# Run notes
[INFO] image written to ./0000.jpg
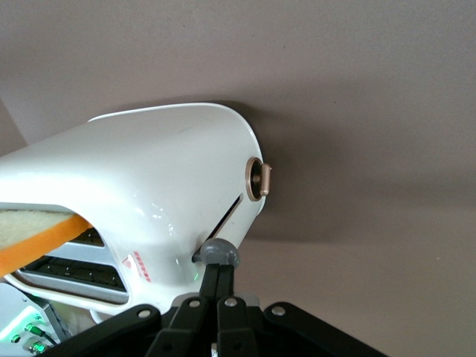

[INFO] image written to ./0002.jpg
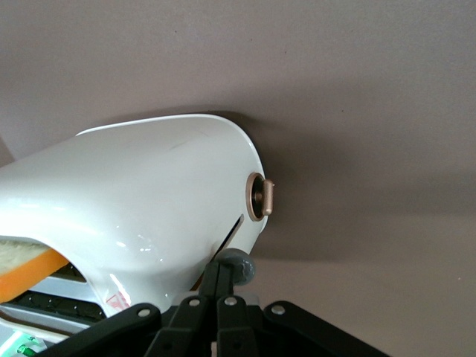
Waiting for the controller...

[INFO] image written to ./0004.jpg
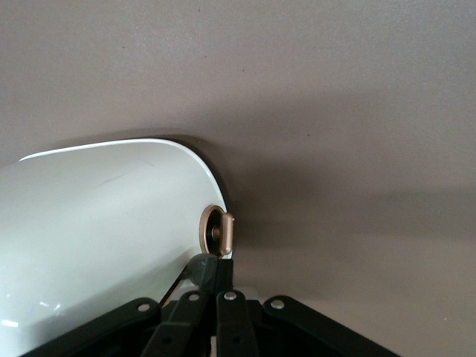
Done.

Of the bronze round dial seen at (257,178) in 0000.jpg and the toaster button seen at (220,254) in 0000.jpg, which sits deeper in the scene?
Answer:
The bronze round dial
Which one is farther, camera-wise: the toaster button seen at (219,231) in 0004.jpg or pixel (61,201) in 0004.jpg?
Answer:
The toaster button seen at (219,231) in 0004.jpg
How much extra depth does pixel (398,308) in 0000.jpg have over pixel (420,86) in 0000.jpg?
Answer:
4.0 inches
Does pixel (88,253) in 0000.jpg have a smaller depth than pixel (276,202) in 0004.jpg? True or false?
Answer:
True
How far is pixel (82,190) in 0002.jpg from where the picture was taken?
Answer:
5.6 inches
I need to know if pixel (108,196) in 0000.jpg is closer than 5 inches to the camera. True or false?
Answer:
False
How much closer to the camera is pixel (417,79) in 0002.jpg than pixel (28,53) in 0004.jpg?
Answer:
1.7 inches
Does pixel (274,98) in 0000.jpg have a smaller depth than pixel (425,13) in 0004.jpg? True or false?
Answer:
False
